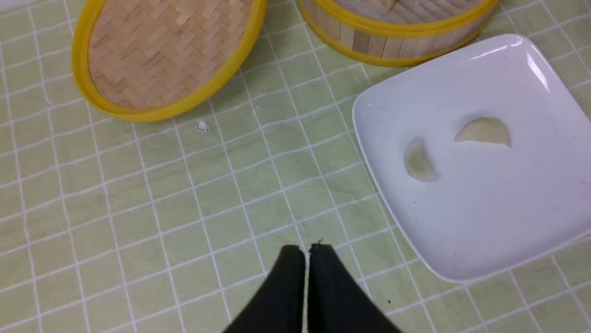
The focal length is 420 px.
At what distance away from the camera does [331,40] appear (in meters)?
0.503

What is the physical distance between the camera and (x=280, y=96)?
0.499 m

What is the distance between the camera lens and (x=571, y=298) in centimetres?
41.7

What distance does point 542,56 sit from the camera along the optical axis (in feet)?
1.543

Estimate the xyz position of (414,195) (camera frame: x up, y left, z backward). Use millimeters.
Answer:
(-26, -127, -451)

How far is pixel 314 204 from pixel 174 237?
0.515 feet

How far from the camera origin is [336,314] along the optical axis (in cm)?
8.0

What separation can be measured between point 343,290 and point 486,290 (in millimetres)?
392

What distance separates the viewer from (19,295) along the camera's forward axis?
44.6cm

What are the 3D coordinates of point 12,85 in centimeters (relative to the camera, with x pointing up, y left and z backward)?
(10.9, 35.8, -52.6)

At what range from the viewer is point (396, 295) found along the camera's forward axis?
0.426 m

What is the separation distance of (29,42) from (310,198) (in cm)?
42.2

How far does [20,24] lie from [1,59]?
55mm

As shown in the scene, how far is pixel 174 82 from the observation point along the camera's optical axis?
0.473 metres

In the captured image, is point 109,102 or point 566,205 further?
point 109,102

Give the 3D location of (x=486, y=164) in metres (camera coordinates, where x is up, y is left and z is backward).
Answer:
(0.008, -0.207, -0.458)

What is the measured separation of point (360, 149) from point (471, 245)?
151 millimetres

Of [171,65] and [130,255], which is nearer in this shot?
[130,255]

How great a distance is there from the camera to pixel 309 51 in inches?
20.35

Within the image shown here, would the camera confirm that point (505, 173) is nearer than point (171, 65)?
Yes

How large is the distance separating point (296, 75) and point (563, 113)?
0.304 m
